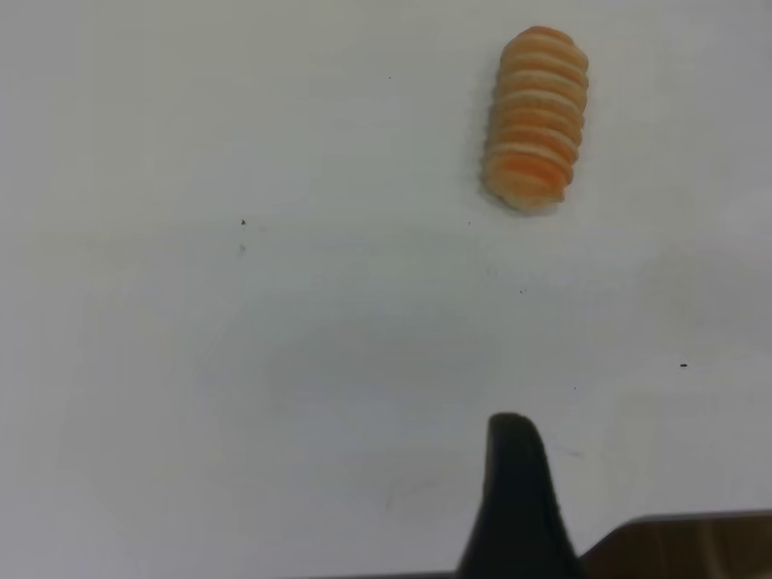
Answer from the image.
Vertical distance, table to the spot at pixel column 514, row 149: 3.7 cm
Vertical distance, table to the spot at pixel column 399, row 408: 0.0 cm
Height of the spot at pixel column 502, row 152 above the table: 3.3 cm
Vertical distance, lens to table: 42.9 cm
